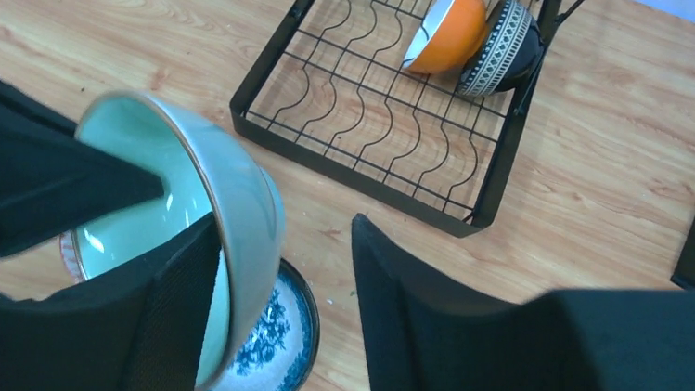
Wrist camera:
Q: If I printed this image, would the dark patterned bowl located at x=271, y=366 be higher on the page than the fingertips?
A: no
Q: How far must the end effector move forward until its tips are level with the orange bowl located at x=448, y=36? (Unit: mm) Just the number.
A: 291
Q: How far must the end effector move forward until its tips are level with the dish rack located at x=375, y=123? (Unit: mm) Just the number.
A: 274
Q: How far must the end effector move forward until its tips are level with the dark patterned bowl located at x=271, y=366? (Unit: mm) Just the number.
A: 7
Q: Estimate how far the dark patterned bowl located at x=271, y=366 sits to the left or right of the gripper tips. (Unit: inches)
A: left: 0.8
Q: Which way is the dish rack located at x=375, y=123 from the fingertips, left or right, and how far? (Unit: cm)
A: right: 9.4
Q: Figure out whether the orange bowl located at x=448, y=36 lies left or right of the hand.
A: right
